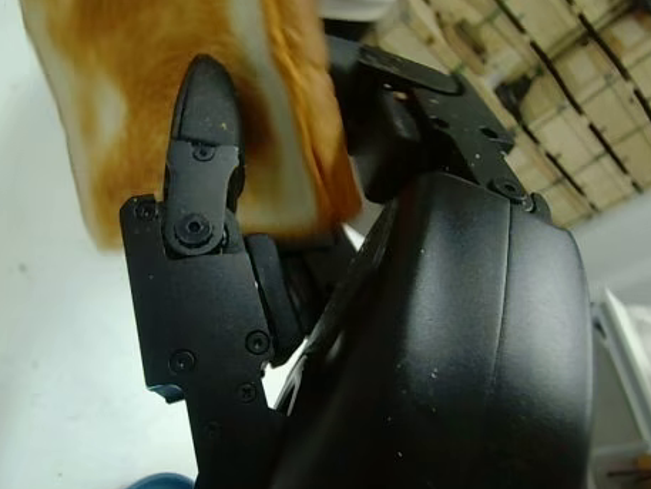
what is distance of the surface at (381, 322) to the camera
Approx. 6.2 centimeters.
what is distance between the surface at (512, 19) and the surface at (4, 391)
Approx. 400.7 centimeters.
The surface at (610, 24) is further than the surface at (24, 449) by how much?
Approx. 292.7 centimeters.
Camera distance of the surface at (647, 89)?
Approx. 322.2 centimeters.
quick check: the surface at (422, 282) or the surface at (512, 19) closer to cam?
The surface at (422, 282).
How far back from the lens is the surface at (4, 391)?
Approx. 21.3 centimeters.
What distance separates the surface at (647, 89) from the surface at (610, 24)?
Approx. 51.8 centimeters.
